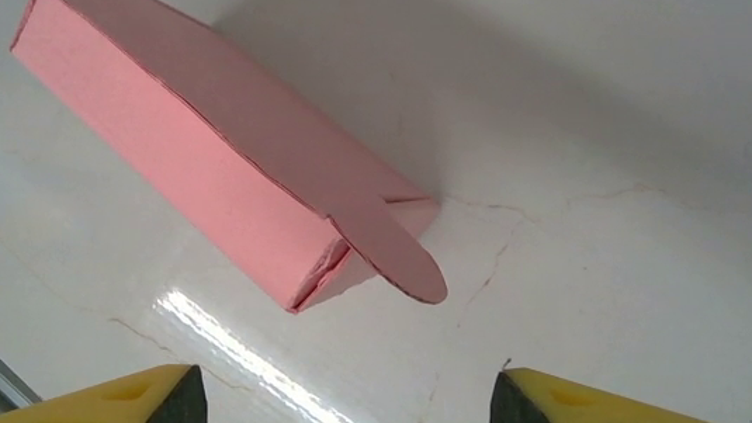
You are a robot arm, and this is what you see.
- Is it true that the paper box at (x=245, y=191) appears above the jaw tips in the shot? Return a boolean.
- True.
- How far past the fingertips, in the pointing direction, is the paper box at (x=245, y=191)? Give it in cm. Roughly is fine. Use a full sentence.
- The along-axis distance from the fingertips to the paper box at (x=245, y=191) works out to 8 centimetres.
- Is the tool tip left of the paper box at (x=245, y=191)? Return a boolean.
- False
